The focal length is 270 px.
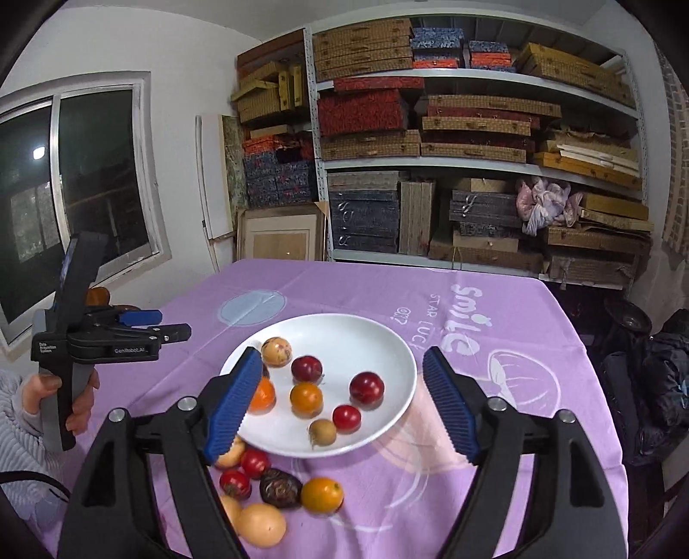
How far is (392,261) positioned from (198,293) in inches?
41.16

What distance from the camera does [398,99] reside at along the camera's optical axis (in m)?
0.969

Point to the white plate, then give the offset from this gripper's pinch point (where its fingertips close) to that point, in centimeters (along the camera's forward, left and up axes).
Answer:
[390, 344], offset (23.5, -6.8, -5.0)

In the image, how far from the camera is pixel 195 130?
4.061 ft

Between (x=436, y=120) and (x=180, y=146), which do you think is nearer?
(x=436, y=120)

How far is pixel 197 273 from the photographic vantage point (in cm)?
147.0

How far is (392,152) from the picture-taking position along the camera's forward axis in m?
1.169

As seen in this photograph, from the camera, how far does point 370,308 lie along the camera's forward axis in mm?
518

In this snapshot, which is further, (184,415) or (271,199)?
(271,199)

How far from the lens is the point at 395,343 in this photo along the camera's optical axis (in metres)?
0.359

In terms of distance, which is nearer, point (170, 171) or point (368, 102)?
point (368, 102)

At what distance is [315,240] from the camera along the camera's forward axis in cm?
143.8

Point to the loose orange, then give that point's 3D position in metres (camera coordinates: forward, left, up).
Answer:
(322, 495), at (0.172, 0.017, -0.181)

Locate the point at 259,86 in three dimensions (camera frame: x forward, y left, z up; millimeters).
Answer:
(1247, 514, 1223)

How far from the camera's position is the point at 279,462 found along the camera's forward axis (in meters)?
0.232

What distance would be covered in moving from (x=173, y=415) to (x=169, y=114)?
1.705 meters

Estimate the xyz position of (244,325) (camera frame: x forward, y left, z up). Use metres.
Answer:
(0.491, 0.191, -0.082)

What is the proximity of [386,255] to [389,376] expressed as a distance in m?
1.166

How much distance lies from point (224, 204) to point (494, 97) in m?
1.705
